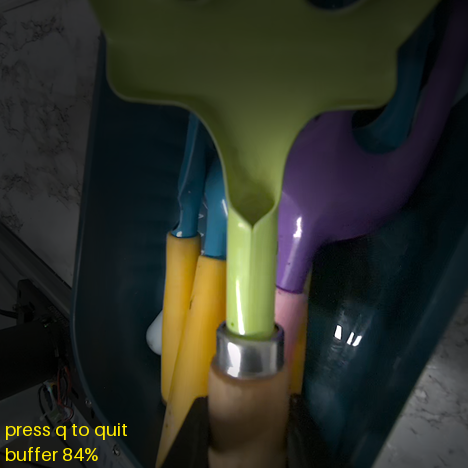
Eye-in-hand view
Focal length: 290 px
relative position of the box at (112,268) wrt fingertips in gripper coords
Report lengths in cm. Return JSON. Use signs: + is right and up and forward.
{"right_cm": -8.0, "up_cm": 0.2, "forward_cm": 8.6}
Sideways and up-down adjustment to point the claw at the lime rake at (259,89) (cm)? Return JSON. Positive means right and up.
{"right_cm": 0.3, "up_cm": 8.9}
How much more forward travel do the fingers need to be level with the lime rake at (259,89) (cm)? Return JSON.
{"result_cm": 1.4}
